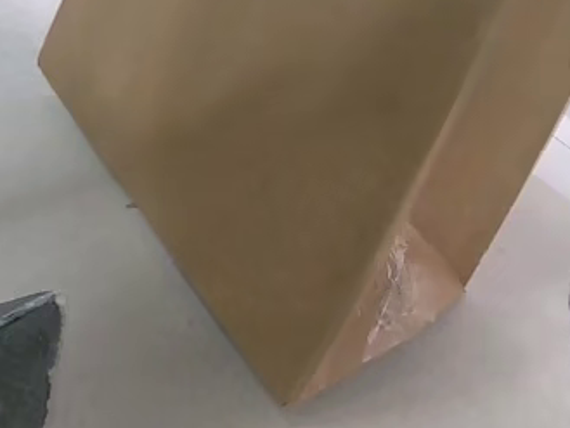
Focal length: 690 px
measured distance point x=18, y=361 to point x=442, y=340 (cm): 18.3
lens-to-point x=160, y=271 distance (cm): 24.1
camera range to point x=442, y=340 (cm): 24.1
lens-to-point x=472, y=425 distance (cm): 21.8
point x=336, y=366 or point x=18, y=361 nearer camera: point x=18, y=361
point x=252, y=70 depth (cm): 20.0
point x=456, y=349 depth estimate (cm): 23.9
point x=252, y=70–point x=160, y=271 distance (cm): 8.2
